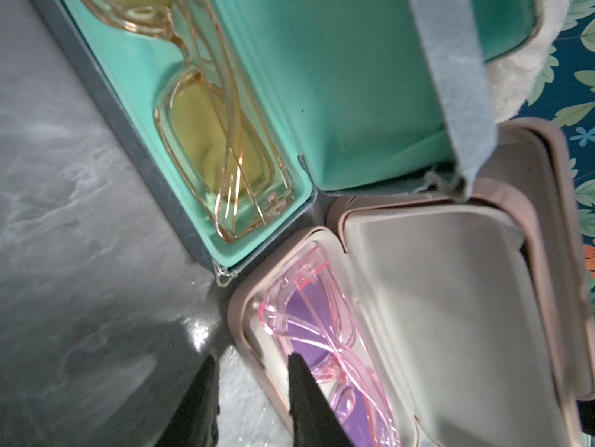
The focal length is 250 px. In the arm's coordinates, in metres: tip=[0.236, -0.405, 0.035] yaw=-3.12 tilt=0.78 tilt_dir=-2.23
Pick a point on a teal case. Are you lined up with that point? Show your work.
Teal case: pixel (308, 64)
Going straight down, the gripper lands at: (247, 354)
Offset right in the image ~ 0.002 m
Offset up in the image ~ 0.098 m
Image right, in the arm's axes = (cos(yaw), sin(yaw)) = (cos(-3.12), sin(-3.12)) = (-1.000, -0.022)
Image up, in the arm's axes = (-sin(yaw), cos(yaw)) = (0.022, -1.000)
Move = offset right * image right + offset up * image up = 0.002 * (-1.000, -0.022) + 0.098 * (0.022, -1.000) = (0.000, -0.098) m
Target = tip + move = (0.236, -0.405) + (0.000, -0.098) = (0.236, -0.503) m
Length of the move = sqrt(0.000**2 + (-0.098)**2) = 0.098 m
Lined up (within 0.02 m)? 0.098 >= 0.02, so no
